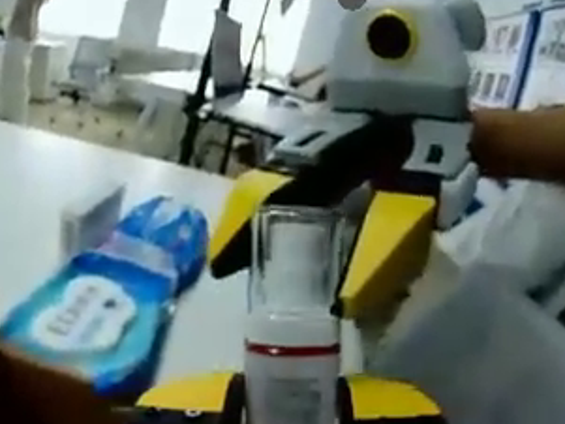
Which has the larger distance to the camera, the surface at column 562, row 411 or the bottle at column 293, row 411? The surface at column 562, row 411
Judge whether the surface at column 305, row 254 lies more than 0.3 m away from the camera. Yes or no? No
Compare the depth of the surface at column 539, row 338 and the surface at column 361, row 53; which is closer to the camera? The surface at column 361, row 53
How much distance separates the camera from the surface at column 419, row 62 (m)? 0.175 m
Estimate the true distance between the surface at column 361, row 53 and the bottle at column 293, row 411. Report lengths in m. 0.164 m
